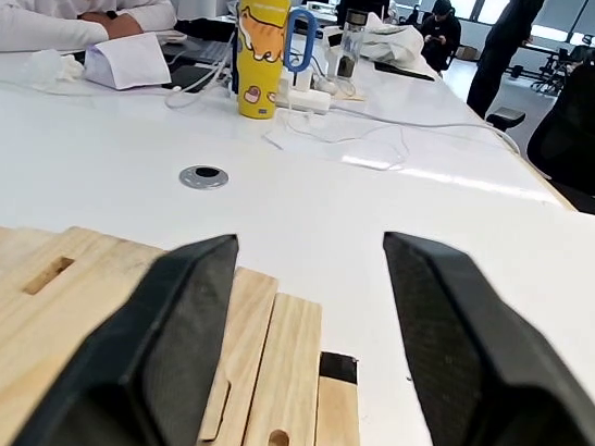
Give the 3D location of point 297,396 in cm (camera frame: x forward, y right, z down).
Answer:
(17.5, 0.0, 9.3)

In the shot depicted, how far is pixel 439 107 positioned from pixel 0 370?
0.894 m

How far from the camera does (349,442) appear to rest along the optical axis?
0.163 m

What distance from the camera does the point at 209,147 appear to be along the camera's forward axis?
474 millimetres

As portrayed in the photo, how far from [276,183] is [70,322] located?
266 millimetres

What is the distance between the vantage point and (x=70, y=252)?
23.8 centimetres

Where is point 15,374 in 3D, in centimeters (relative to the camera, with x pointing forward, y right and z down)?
(16.3, -14.1, 7.6)

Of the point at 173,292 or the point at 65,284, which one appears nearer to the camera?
the point at 173,292

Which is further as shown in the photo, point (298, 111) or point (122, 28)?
point (122, 28)

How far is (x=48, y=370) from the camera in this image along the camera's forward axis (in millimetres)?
167

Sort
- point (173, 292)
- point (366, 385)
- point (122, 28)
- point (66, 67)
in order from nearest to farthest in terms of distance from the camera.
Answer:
1. point (173, 292)
2. point (366, 385)
3. point (66, 67)
4. point (122, 28)

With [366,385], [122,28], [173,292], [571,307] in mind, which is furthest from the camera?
[122,28]

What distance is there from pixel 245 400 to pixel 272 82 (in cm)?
55.1

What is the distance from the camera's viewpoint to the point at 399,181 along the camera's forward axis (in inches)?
17.91

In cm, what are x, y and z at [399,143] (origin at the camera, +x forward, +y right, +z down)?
(58.0, 17.9, -13.9)

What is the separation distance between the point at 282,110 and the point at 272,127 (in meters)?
0.110

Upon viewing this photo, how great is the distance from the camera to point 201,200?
35.8 cm

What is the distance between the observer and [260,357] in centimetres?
19.3

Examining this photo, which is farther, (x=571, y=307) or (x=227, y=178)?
(x=227, y=178)

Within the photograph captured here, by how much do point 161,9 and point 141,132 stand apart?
3.249 feet

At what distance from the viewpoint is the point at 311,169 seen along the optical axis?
0.454m

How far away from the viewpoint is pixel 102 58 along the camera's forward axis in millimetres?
609

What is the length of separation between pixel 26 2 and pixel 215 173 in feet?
2.609
